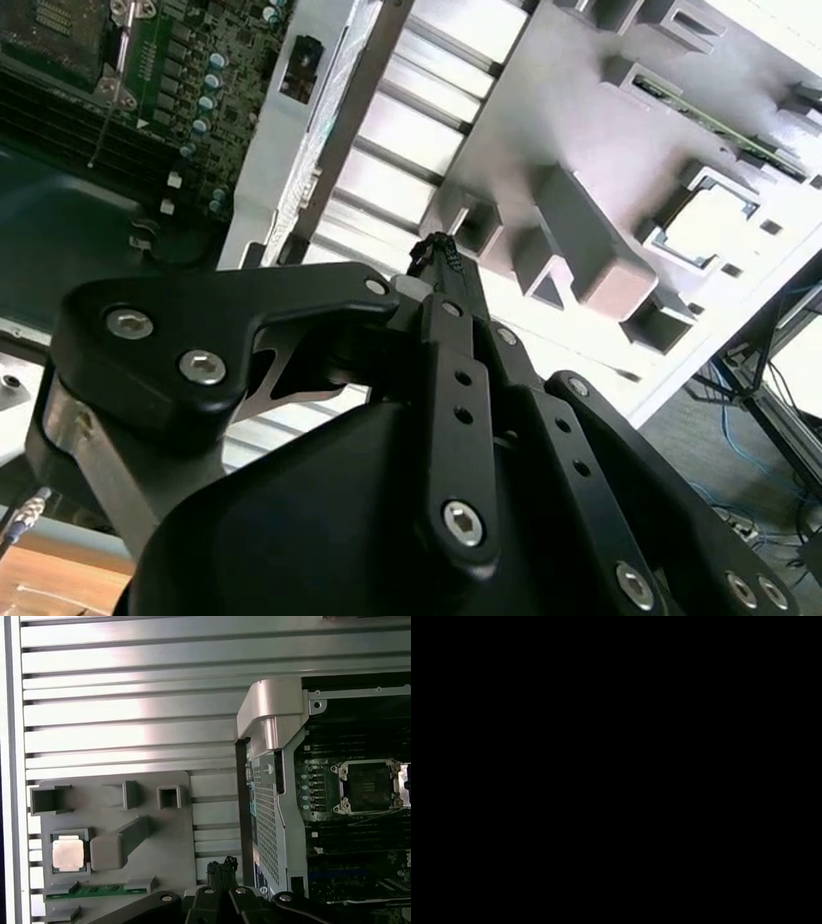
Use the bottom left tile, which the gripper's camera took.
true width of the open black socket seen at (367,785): 66 mm
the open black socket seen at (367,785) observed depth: 347 mm
